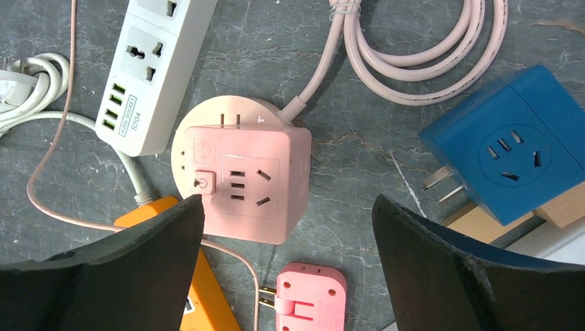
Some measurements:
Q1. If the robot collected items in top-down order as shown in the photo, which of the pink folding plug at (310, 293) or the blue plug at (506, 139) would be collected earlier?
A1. the blue plug

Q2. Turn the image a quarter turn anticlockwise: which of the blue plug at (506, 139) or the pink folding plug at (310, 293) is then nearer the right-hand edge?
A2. the pink folding plug

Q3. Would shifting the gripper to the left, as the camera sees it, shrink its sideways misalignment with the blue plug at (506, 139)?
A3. no

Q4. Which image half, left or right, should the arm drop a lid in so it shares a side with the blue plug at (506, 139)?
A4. right

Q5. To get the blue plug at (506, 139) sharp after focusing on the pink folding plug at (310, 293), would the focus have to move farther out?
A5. no

